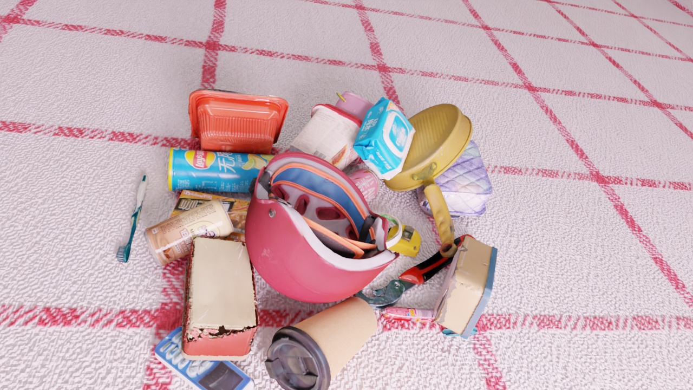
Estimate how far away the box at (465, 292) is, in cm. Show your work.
Edges: (484, 243), (451, 332)
Real span across the view ≈ 13.8 cm
Span in pixels = √((484 − 451)² + (332 − 243)²) = 95 px
Focal length ≈ 500 px
Depth = focal length × real span / span in pixels = 500 × 13.8 / 95 = 72.6 cm
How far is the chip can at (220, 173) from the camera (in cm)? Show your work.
Edges: (169, 156), (268, 163)
Real span across the view ≈ 16.9 cm
Span in pixels = √((268 − 169)² + (163 − 156)²) = 99 px
Depth = focal length × real span / span in pixels = 500 × 16.9 / 99 = 85.4 cm
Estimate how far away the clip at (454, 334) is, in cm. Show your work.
Edges: (441, 332), (477, 330)
Real span across the view ≈ 5.3 cm
Span in pixels = √((477 − 441)² + (332 − 330)²) = 36 px
Depth = focal length × real span / span in pixels = 500 × 5.3 / 36 = 73.6 cm
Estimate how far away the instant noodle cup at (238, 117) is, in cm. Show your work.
Edges: (188, 111), (284, 121)
Real span across the view ≈ 17.0 cm
Span in pixels = √((284 − 188)² + (121 − 111)²) = 97 px
Depth = focal length × real span / span in pixels = 500 × 17.0 / 97 = 87.6 cm
